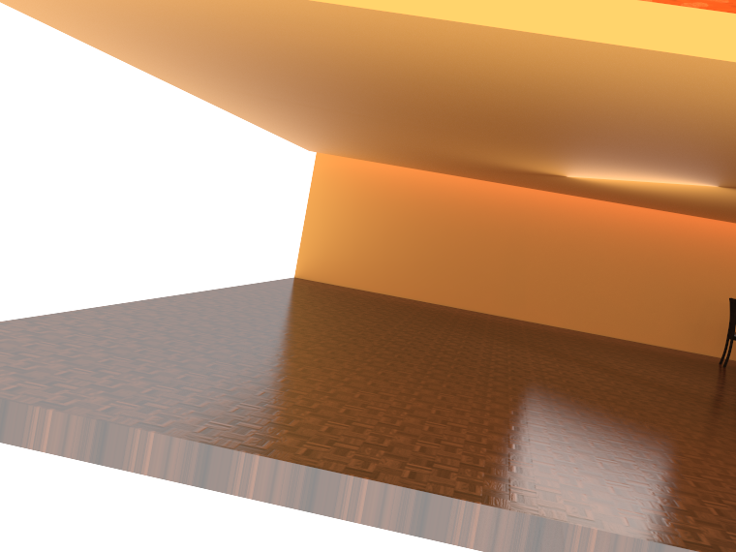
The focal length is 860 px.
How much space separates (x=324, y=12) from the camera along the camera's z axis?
3323 millimetres

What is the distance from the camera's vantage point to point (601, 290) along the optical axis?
36.8 ft

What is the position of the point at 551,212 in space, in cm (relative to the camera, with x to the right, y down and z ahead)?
(243, -84, 1127)

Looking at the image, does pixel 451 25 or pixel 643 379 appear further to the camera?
pixel 643 379

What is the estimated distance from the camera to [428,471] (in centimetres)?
346

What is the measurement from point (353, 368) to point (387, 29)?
261cm

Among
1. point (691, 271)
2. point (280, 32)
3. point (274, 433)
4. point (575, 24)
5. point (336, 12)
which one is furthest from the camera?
point (691, 271)

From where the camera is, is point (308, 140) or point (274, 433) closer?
point (274, 433)

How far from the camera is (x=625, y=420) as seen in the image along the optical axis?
5.33 metres

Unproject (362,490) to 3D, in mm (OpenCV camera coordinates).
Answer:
(-19, 791, 3213)

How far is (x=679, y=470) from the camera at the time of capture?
4.24 metres

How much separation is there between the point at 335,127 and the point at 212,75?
2.09 meters

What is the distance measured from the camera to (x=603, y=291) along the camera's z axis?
11.2m

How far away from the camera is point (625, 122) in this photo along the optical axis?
4611 millimetres

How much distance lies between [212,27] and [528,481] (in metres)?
2.51

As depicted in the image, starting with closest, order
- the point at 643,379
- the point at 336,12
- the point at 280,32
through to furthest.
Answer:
the point at 336,12 → the point at 280,32 → the point at 643,379

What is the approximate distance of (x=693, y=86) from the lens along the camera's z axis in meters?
3.44

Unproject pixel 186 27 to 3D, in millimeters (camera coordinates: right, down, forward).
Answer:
(-887, -1215, 4175)

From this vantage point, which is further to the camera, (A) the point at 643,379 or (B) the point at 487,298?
(B) the point at 487,298

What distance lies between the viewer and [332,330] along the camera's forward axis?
7105 millimetres

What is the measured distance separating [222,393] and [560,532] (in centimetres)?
179

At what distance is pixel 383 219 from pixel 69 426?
8.46 meters

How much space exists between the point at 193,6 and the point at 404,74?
1.18 meters
